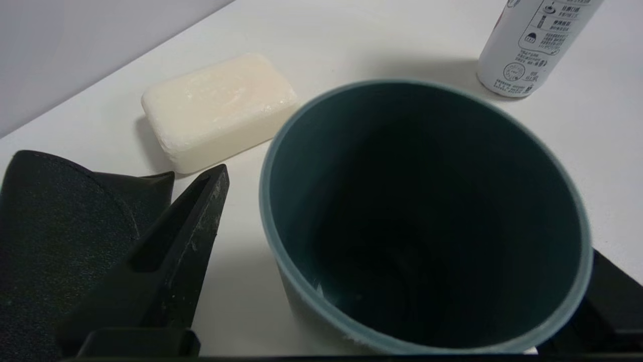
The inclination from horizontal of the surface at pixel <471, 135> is 83 degrees.
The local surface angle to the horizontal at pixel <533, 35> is 88 degrees.
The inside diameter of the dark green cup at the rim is 6.4 cm.
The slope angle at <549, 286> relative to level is 84 degrees.
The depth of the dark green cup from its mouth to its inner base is 9.8 cm.
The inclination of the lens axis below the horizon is 55 degrees.
